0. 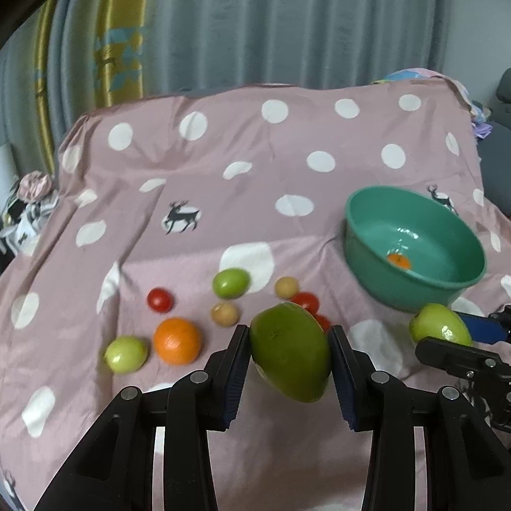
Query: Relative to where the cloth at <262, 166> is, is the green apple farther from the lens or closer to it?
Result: closer
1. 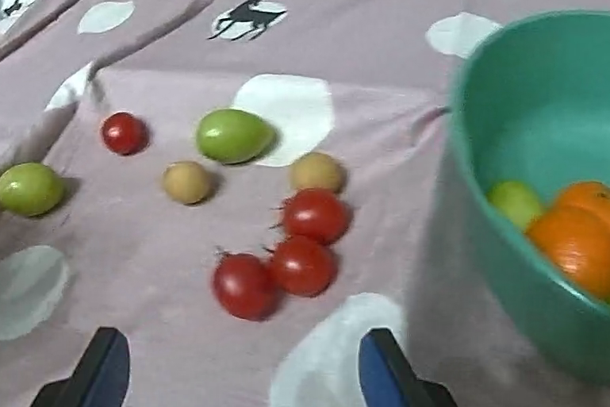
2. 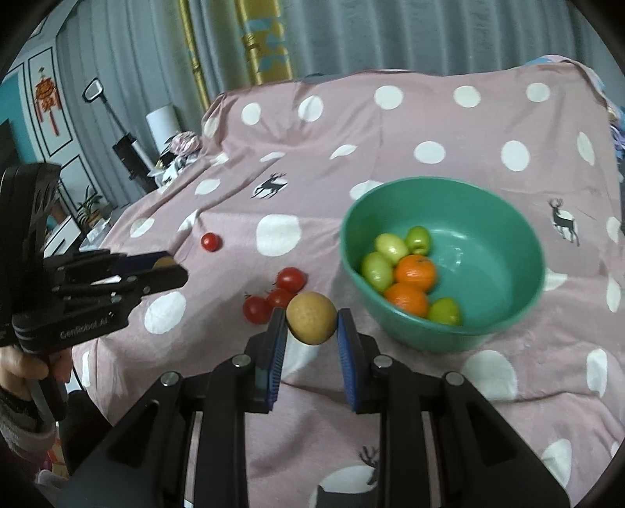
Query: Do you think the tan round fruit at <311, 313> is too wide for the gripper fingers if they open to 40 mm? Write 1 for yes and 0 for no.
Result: 0
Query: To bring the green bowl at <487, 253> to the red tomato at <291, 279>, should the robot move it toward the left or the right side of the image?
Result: left
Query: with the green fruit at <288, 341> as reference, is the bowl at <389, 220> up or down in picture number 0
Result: up
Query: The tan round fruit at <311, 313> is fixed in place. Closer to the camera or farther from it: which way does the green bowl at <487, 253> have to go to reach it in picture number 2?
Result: closer
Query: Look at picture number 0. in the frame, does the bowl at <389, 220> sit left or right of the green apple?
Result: right
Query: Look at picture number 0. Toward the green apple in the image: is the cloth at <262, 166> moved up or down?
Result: down
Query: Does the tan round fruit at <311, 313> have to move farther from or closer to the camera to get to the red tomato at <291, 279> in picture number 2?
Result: farther
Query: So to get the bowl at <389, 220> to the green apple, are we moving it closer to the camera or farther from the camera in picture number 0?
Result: closer
